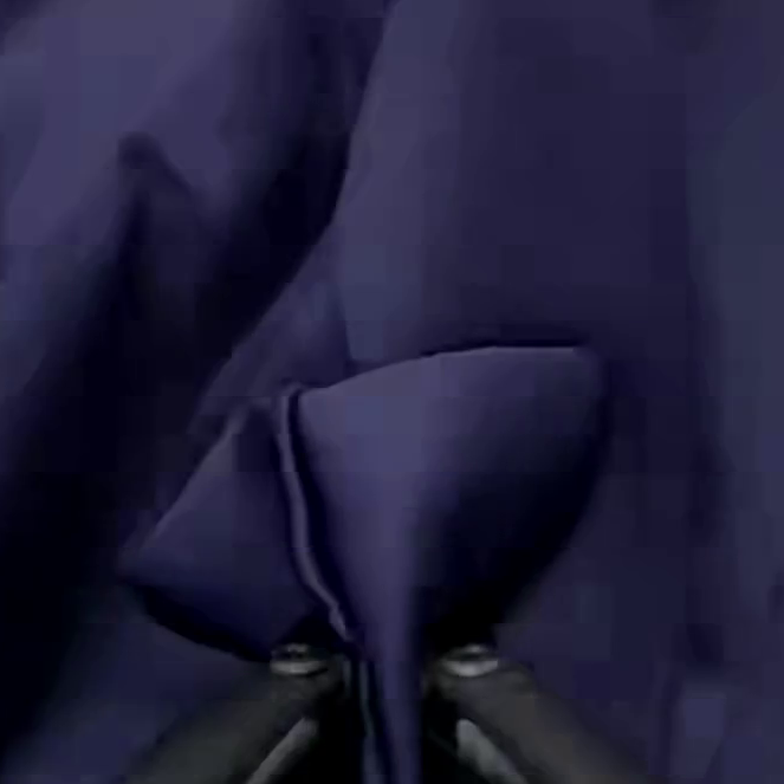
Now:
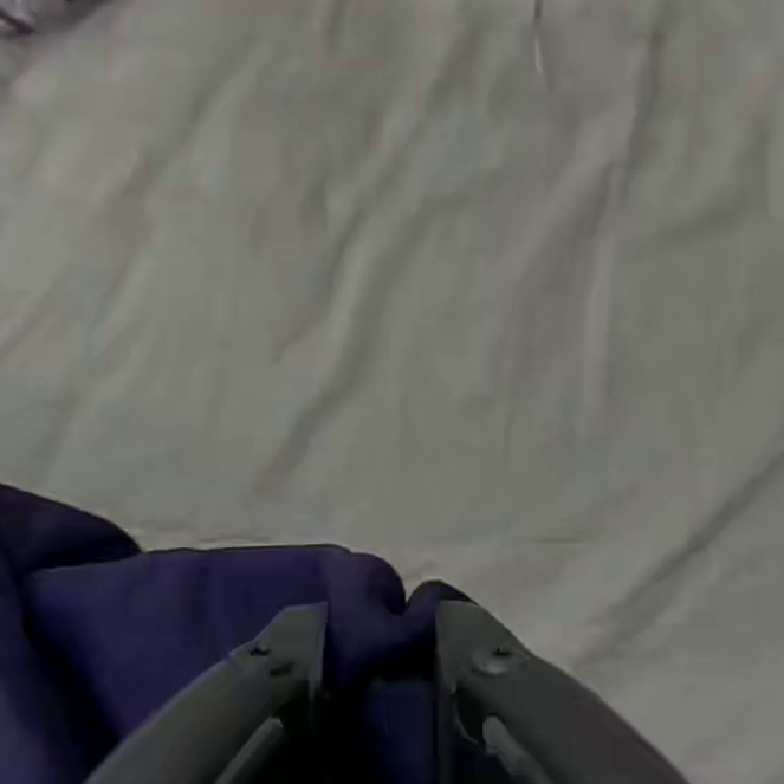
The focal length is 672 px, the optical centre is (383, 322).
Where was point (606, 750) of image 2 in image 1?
on the gripper
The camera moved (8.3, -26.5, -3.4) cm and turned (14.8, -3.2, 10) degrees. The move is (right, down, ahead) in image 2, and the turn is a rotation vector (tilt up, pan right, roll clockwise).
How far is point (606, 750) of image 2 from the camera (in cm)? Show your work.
Match in image 1: it moves with the camera, so can't triangulate
Depth ≈ 6.5 cm
